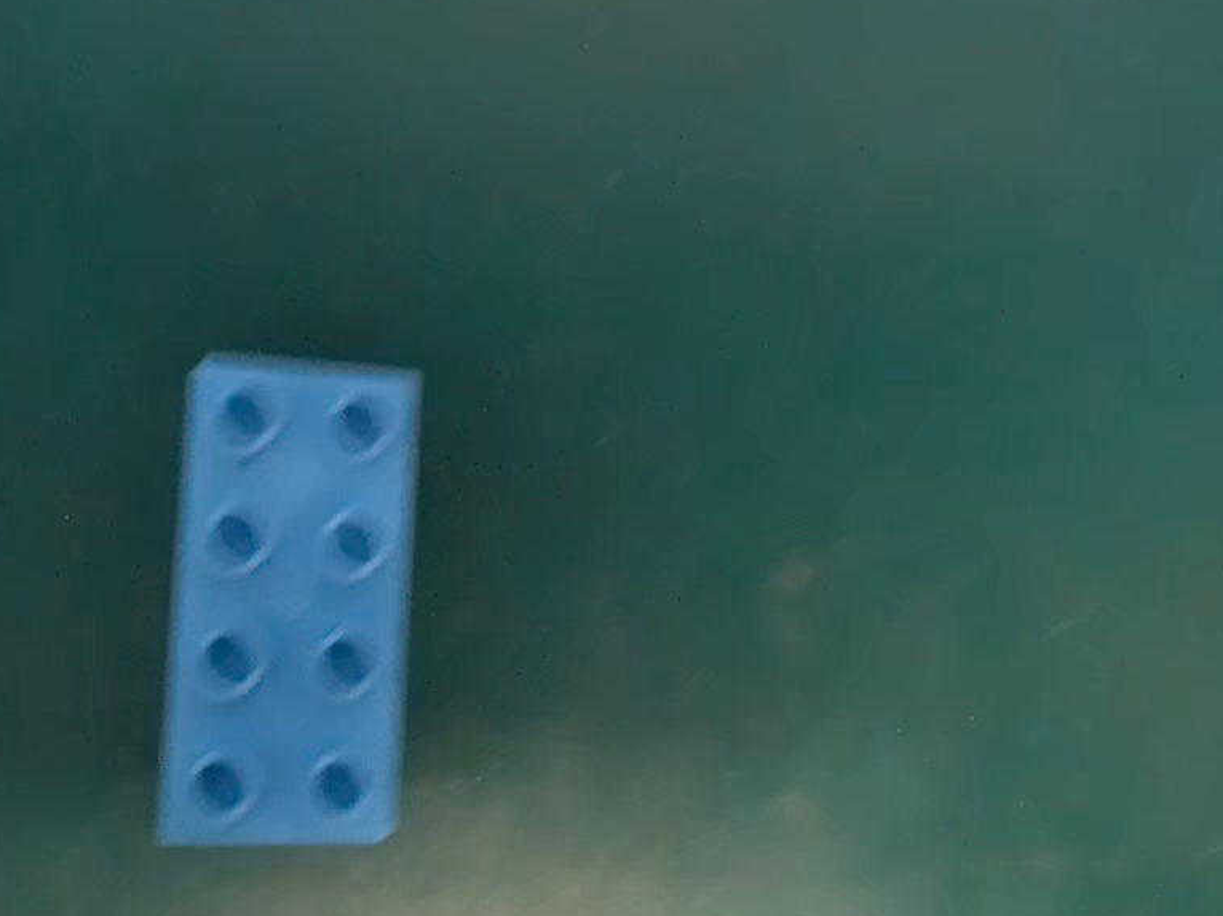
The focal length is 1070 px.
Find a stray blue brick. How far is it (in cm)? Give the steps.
Pixel: (284, 683)
Edge pixels: (174, 598), (407, 615)
Span in pixels = sqrt((407 - 174)^2 + (615 - 598)^2) = 234 px
True span: about 3.3 cm
Distance from the camera = focal length * true span / span in pixels = 1070 * 3.3 / 234 = 15.1 cm
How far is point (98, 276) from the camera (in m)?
0.171
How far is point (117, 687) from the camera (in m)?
0.166
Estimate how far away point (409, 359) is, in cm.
18.1
